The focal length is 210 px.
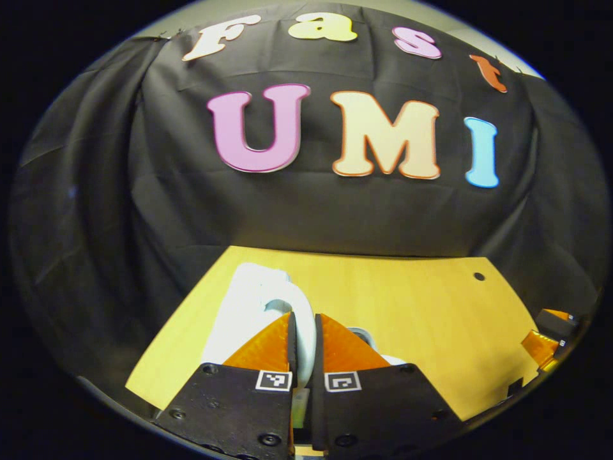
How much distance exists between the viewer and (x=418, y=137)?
49.0cm

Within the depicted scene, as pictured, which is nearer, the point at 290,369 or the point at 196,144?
the point at 290,369

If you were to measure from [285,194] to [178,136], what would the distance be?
0.463 m

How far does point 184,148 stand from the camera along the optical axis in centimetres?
56.8

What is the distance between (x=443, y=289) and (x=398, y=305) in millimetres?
204

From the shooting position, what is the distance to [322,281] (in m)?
0.635

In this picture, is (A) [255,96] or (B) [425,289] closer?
(A) [255,96]

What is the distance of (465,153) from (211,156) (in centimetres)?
85.4

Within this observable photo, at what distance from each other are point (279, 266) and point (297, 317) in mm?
592

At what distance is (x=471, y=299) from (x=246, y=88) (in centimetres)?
107.4

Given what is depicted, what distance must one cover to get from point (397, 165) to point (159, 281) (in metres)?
1.097

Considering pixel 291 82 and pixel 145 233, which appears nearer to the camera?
pixel 291 82

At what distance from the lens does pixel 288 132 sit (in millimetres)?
529

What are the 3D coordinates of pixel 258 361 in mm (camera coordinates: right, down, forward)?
(-23, 71, 76)

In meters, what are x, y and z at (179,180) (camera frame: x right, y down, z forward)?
(-0.471, -0.210, 0.631)

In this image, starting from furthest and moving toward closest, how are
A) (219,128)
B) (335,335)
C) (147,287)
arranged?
(147,287), (219,128), (335,335)

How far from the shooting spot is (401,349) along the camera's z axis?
1.258 feet

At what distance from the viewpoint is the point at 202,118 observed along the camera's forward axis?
20.21 inches

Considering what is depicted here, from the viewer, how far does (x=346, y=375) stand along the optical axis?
6.4cm

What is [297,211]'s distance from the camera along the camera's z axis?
2.181 ft

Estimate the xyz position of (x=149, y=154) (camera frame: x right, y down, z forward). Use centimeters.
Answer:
(-60.9, -33.7, 56.7)

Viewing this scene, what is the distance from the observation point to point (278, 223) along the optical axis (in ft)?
2.287

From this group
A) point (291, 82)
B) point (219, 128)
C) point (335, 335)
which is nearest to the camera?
point (335, 335)
